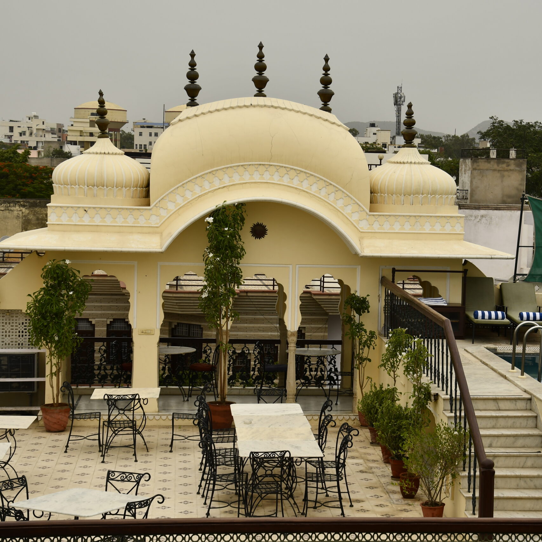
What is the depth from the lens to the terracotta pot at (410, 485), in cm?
1057.8
